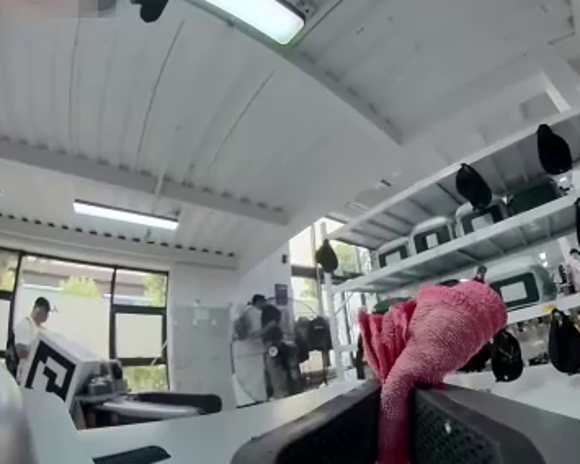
extra camera distance the spot at [208, 262] compared to the spot at [561, 350] ... 4.28m.
extra camera distance the spot at [263, 254] compared to the spot at [257, 190] ... 1.19m.
extra camera distance the spot at [386, 231] compared to the spot at [468, 293] ... 1.73m.
the spot at [329, 131] z-depth ... 2.26m.
the spot at [561, 350] distance from the spot at [386, 231] ... 1.44m.
